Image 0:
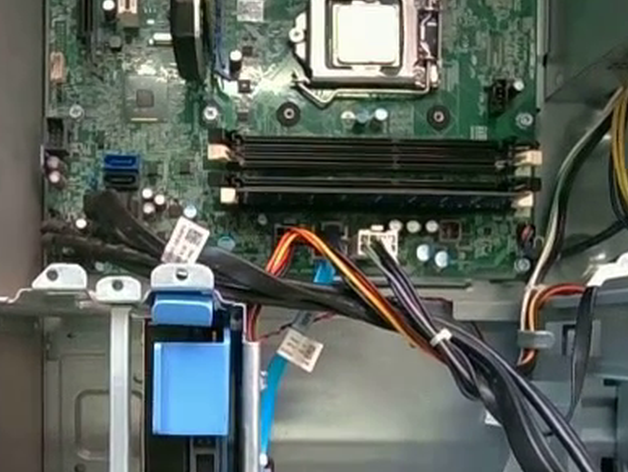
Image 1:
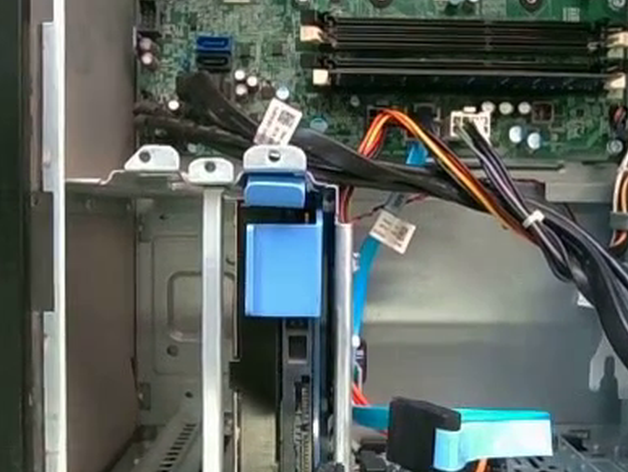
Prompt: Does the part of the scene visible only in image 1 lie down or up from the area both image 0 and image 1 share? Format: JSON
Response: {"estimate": "down"}

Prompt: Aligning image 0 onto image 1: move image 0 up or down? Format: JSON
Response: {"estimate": "up"}

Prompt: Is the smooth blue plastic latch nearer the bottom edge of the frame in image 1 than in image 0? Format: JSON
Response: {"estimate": "no"}

